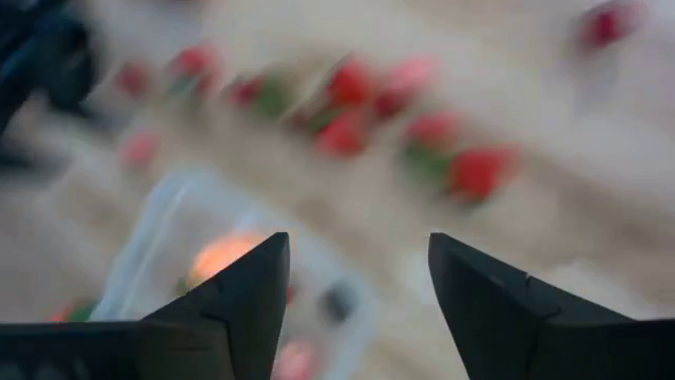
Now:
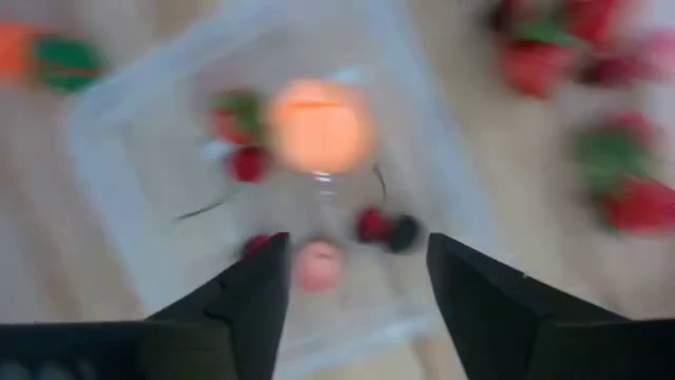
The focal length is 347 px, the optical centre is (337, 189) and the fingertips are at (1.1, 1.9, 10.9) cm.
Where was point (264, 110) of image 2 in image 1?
[188, 281]
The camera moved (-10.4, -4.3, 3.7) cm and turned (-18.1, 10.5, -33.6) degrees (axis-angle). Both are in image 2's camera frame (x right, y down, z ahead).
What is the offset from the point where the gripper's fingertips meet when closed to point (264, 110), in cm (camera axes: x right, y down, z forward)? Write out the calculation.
In image 1: (188, 281)
Lens distortion: small
Without the rotation = (188, 281) rotated by (18.1, -10.5, 33.6) degrees = (110, 51)
Disparity in x = 110 - 264 = -154 px
Pixels from centre = 110 - 337 = -227 px
Depth = (focal length × move right - pixels from centre × move ahead) / disparity = (347 × (-10.4) - (-227) × 3.7) / (-154) = (-3608.8 - (-839.9)) / (-154) = -2768.9 / (-154) = 18.0 cm
Right of the camera = (x - centre x) × depth / focal length = (264 - 337) × 18.0 / 347 = -3.8 cm
Down from the camera = (y - centre y) × depth / focal length = (110 - 189) × 18.0 / 347 = -4.1 cm
Offset = (right, down, depth) - fingertips = (-3.8, -4.1, 18.0) - (1.1, 1.9, 10.9) = (-4.9, -6.0, 7.1) cm
Would the fingertips close on that exact spot? no
